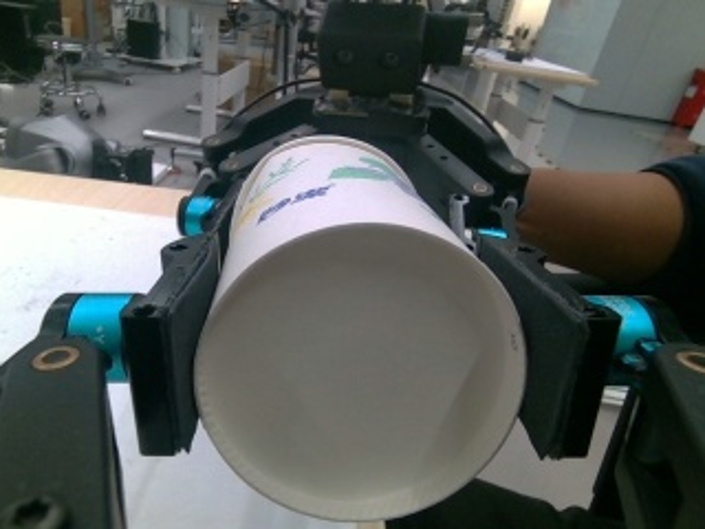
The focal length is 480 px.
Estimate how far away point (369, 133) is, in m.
0.200
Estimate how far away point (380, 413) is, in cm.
8.0
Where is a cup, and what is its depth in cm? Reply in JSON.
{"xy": [360, 360], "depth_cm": 7.7}
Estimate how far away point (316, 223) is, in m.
0.074
